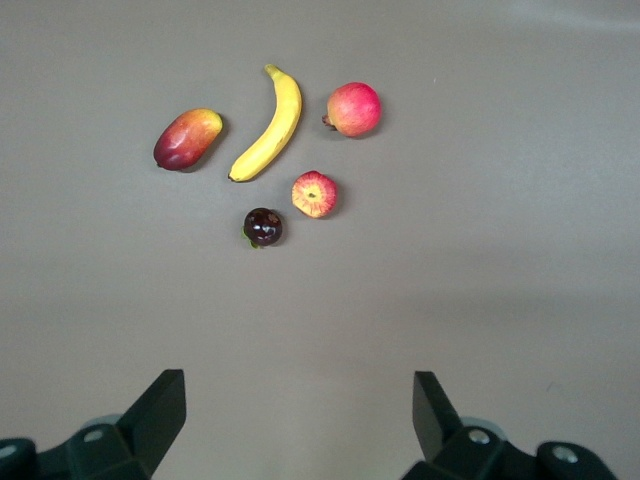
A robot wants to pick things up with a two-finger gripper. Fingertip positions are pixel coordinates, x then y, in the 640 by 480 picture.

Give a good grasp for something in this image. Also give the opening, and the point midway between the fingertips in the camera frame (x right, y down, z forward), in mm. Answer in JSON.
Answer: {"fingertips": [[258, 201], [271, 250]], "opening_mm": 80, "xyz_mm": [-93, -29, 620]}

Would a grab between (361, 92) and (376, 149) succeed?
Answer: No

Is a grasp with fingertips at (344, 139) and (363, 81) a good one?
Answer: Yes

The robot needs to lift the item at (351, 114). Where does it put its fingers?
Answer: [[322, 112], [383, 109]]

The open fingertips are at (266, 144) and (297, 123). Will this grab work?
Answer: No

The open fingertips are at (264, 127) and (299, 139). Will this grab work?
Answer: Yes

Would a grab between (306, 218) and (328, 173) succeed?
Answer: Yes

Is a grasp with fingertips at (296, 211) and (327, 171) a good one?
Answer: Yes

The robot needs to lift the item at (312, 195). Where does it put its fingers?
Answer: [[309, 222], [322, 166]]

